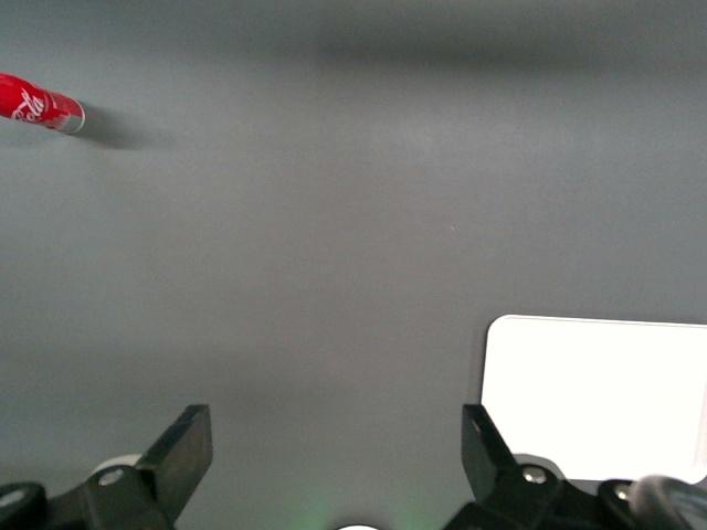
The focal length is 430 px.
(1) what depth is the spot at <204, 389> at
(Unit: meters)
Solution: The depth is 0.667 m.
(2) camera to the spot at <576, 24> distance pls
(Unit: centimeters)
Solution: Looks like 60.9 cm.
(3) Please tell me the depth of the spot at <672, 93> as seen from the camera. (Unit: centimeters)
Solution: Close to 61.9 cm.
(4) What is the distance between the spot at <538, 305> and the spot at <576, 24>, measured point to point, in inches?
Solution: Close to 16.3 in.
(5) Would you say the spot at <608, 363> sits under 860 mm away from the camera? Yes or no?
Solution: yes
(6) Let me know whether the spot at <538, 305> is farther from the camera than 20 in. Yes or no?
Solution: yes
